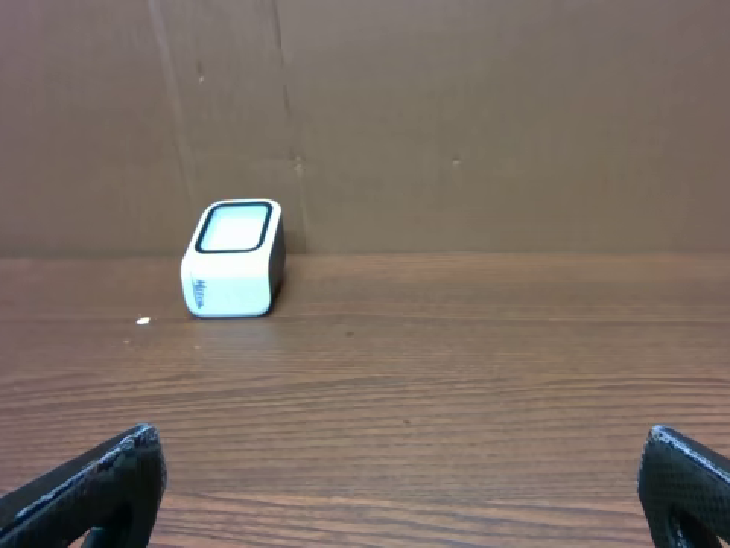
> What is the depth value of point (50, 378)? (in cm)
45.3
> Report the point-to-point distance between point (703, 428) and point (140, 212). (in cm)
67.1
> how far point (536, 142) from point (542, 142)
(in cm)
0.7
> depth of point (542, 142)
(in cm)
56.0
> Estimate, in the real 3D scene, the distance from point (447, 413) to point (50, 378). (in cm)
35.0
